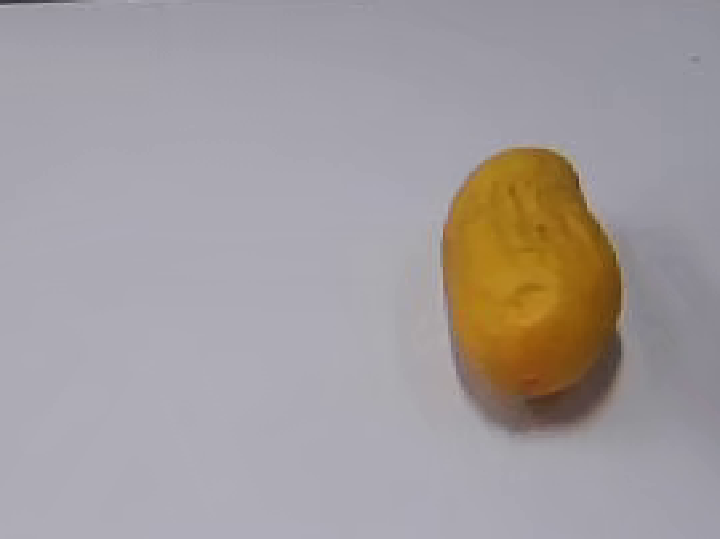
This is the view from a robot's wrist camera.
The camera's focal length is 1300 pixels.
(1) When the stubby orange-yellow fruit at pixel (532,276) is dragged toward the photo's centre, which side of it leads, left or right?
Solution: left
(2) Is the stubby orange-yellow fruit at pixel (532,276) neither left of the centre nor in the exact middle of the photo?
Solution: yes
